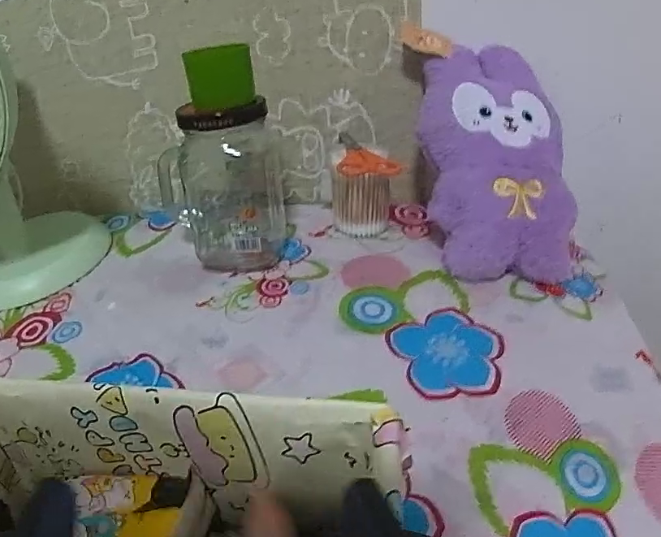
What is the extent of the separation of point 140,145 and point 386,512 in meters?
0.50

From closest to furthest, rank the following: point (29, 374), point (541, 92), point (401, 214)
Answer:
point (29, 374) < point (541, 92) < point (401, 214)

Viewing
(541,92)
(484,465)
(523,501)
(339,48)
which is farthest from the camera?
(339,48)

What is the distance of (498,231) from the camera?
1.279 ft

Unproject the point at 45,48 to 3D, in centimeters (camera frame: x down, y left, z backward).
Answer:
(-25.5, 28.6, -44.2)

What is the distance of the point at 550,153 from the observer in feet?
1.30

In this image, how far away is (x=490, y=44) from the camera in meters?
0.45

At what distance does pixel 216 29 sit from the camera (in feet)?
1.47

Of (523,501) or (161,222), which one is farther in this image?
(161,222)

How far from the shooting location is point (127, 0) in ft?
1.40

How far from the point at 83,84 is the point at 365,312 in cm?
38.0

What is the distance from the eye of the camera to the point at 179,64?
467mm

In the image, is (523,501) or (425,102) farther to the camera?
(425,102)

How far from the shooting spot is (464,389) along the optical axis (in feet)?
1.00

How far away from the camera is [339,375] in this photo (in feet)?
1.04

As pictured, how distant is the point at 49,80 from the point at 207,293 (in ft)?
1.03

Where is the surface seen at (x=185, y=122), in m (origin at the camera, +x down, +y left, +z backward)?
(-0.115, 0.105, -0.362)

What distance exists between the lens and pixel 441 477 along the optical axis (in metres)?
0.25

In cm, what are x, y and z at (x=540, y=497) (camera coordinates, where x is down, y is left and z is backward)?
(11.5, -12.1, -23.6)

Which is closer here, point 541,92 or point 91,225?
point 541,92

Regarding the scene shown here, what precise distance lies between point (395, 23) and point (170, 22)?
0.710 feet

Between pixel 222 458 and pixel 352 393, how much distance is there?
0.14 metres

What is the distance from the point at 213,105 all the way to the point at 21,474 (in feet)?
0.94
